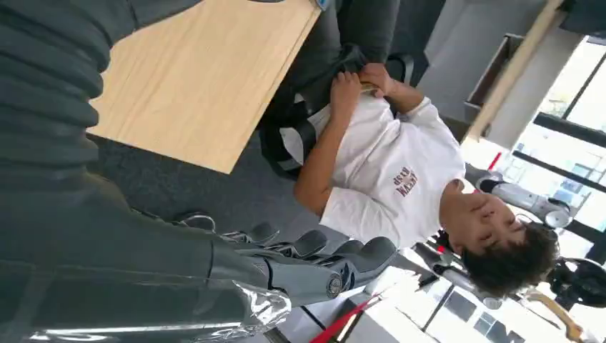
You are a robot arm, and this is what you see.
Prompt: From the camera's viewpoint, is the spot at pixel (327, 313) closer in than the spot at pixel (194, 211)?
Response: nope

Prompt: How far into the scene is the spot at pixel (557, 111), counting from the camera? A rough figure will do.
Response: 4.6 metres

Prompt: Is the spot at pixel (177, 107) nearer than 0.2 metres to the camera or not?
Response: nope

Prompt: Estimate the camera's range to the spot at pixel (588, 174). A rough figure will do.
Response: 4.3 metres

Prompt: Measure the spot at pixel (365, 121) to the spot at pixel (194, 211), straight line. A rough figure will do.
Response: 1.2 metres

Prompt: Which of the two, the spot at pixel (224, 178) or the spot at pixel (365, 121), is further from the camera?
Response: the spot at pixel (224, 178)

